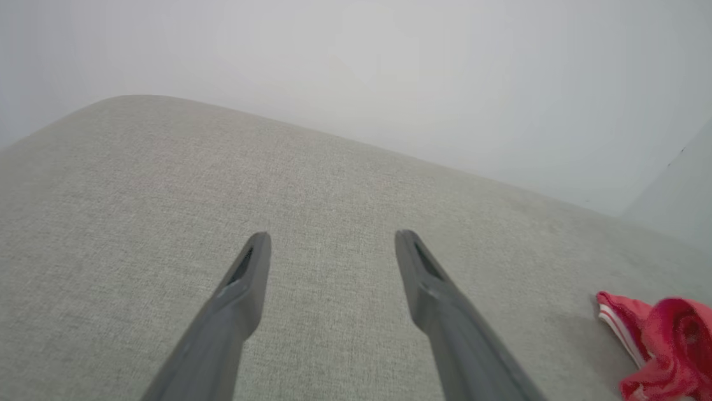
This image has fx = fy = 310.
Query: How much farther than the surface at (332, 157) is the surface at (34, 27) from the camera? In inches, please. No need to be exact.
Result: The gap is 4in.
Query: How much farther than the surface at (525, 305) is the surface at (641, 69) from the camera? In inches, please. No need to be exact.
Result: The gap is 12in.
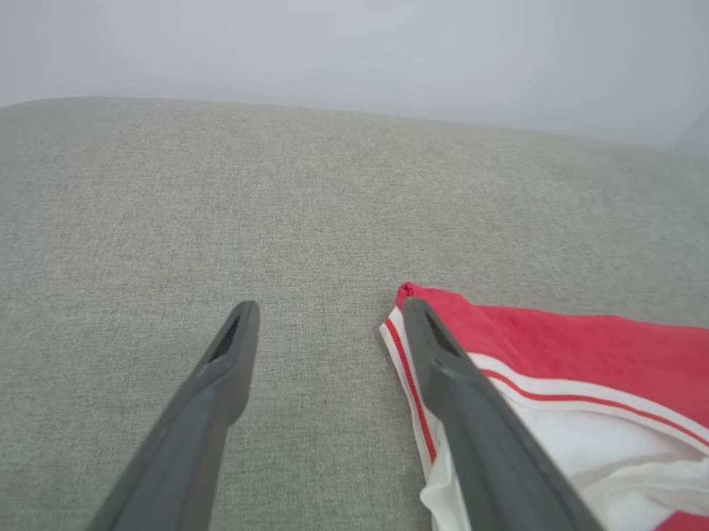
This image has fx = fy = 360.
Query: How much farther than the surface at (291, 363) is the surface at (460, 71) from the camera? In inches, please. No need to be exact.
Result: The gap is 13in.
